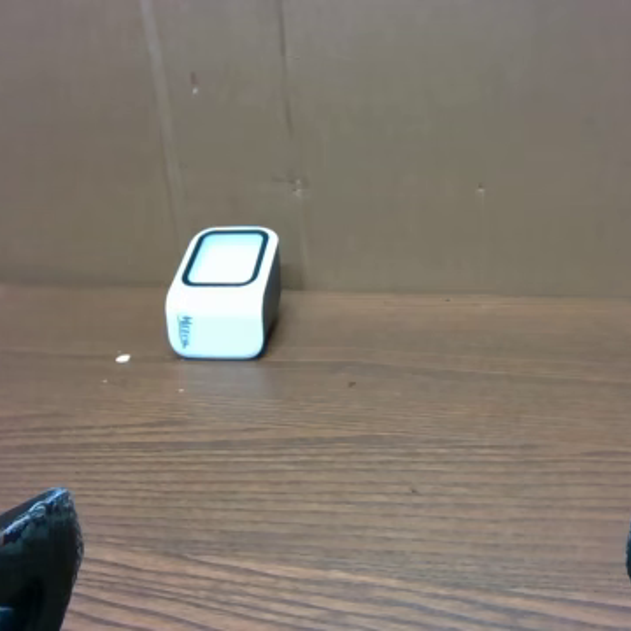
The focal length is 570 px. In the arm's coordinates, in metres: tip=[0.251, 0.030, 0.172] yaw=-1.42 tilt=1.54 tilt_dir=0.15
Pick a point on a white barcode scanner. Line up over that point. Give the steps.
White barcode scanner: pixel (225, 290)
Spot straight below the gripper: below the image
Offset right in the image ≈ -0.119 m
Offset up in the image ≈ 0.399 m
Image right, in the arm's axes = (cos(yaw), sin(yaw)) = (cos(-1.42), sin(-1.42)) = (0.150, -0.989)
Image up, in the arm's axes = (-sin(yaw), cos(yaw)) = (0.989, 0.150)
Move = offset right × image right + offset up × image up = -0.119 × (0.150, -0.989) + 0.399 × (0.989, 0.150) = (0.377, 0.178) m
Goal = tip + move = (0.251, 0.030) + (0.377, 0.178) = (0.628, 0.208) m
Distance to move = √(0.377² + 0.178²) = 0.417 m
Lined up before moving (within 0.02 m)? 0.417 ≥ 0.02, so no
